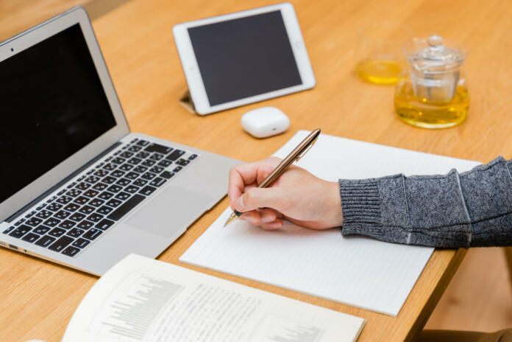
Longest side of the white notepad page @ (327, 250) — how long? 0.316 m.
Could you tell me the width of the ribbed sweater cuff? 0.079 m.
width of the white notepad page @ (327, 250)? 0.182 m.
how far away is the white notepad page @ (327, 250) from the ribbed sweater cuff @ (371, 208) 0.064 m.
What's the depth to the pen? 0.927 m.
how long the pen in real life 0.141 m.
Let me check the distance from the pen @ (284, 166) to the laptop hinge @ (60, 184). 0.267 m.
